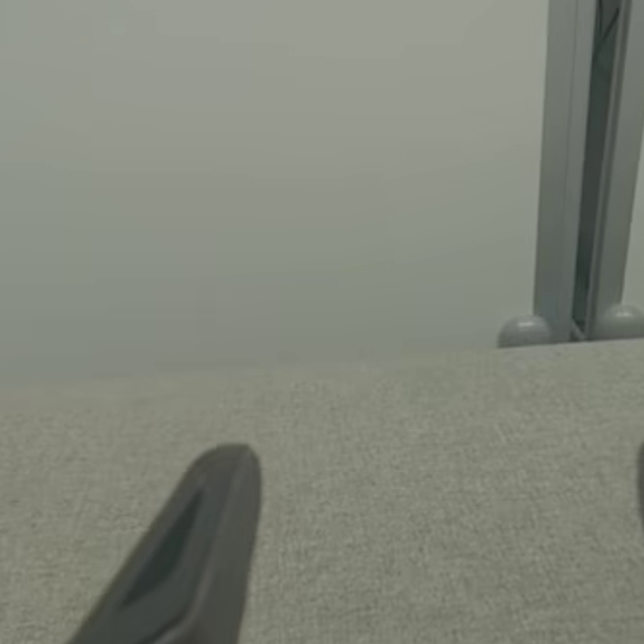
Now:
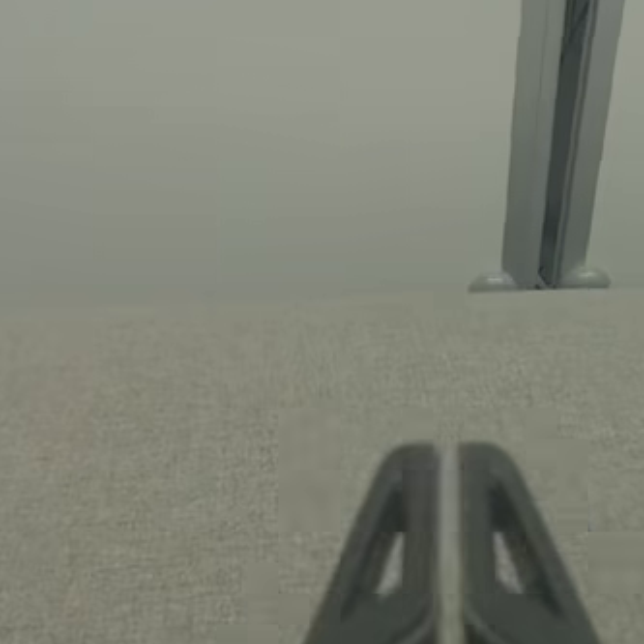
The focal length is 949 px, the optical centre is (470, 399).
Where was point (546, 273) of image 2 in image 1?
[580, 316]
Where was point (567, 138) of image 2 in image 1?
[598, 172]
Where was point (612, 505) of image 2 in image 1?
out of view
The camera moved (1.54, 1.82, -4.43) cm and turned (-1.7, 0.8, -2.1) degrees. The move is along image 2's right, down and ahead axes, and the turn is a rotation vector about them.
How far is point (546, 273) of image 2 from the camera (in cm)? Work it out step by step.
Match in image 1: (580, 316)
Lens distortion: small
Corrected for the turn = (580, 316) rotated by (1.7, -0.8, 2.1) degrees = (570, 292)
Parallax in x = 570 - 546 = 24 px
Pixels from centre = 570 - 470 = 100 px
Depth = (focal length * move right - pixels from centre * move ahead) / parallax = (949 * 1.54 - 100 * (-4.43)) / 24 = (1461.46 - (-443)) / 24 = 1904.46 / 24 = 79.4 cm
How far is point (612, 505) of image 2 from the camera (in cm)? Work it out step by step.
Match in image 1: out of view, so can't triangulate
Estimated depth ≈ 30.6 cm
